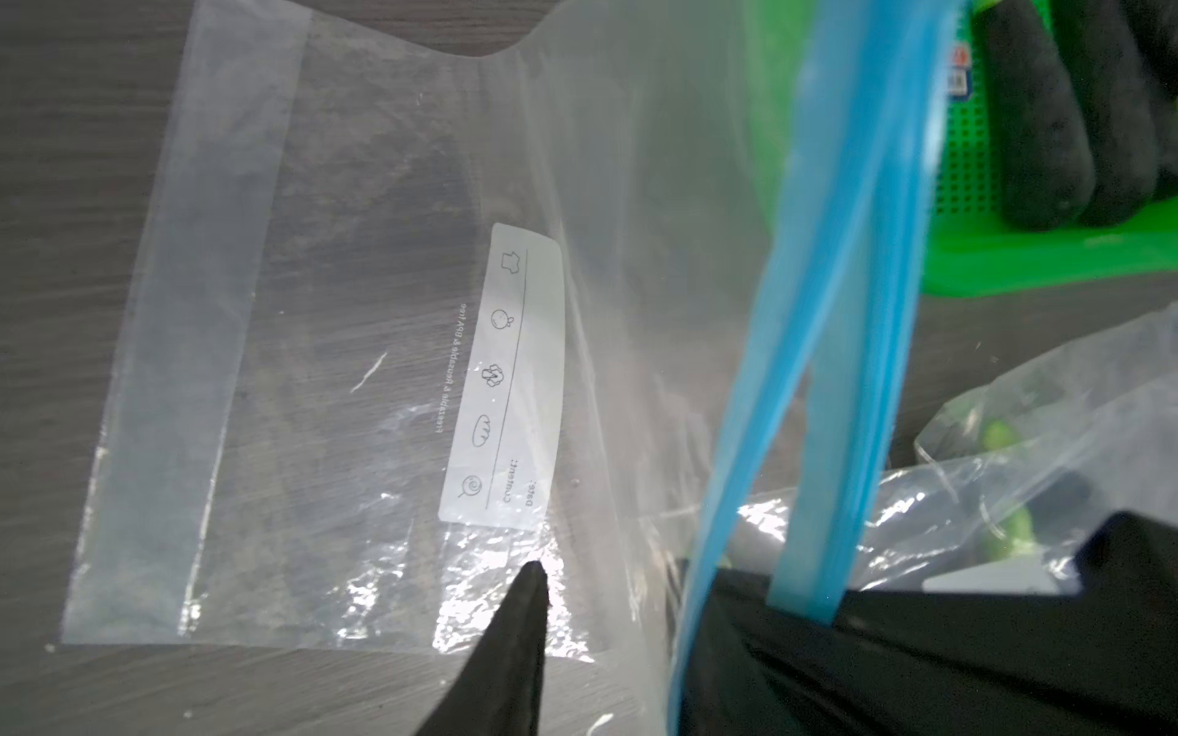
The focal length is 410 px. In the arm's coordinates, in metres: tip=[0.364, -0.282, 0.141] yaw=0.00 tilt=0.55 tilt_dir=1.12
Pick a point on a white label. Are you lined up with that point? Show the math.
White label: at (497, 484)
Spot straight below the gripper: (540, 466)
Gap right in the picture ≈ -0.022 m
Gap up in the picture ≈ -0.007 m
Picture right, in the arm's axes = (cos(yaw), sin(yaw)) = (cos(0.00), sin(0.00)) = (1.000, 0.000)
Picture up, in the arm's axes = (-sin(yaw), cos(yaw)) = (0.000, 1.000)
Move = gap right × picture right + gap up × picture up = -0.022 × (1.000, 0.000) + (-0.007) × (0.000, 1.000) = (-0.022, -0.007) m
Goal = tip + move = (0.364, -0.282) + (-0.022, -0.007) = (0.342, -0.289) m
Length of the move = √((-0.022)² + (-0.007)²) = 0.023 m
Lined up (within 0.02 m)? 0.023 ≥ 0.02, so no
